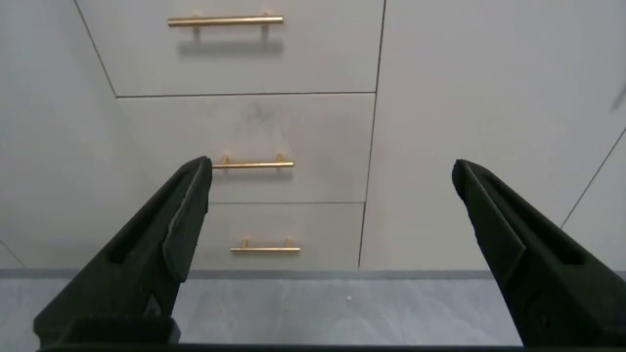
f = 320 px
### Compare the depth of pixel (150, 93) and pixel (53, 246). Which is farther?
Options: pixel (150, 93) | pixel (53, 246)
pixel (53, 246)

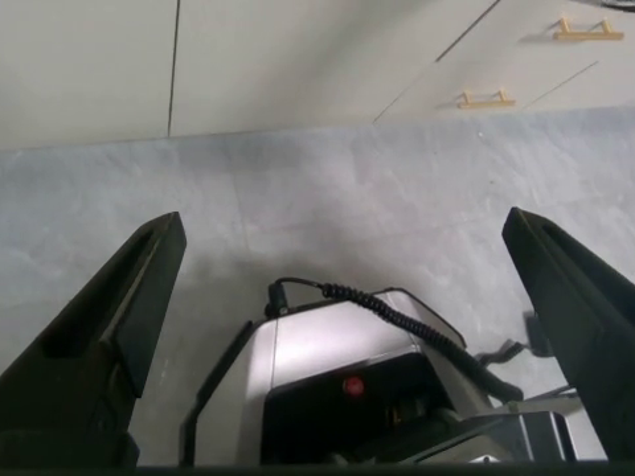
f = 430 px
### Compare the depth of pixel (45, 261) and pixel (581, 163). Which is farther?
Options: pixel (581, 163) | pixel (45, 261)
pixel (581, 163)

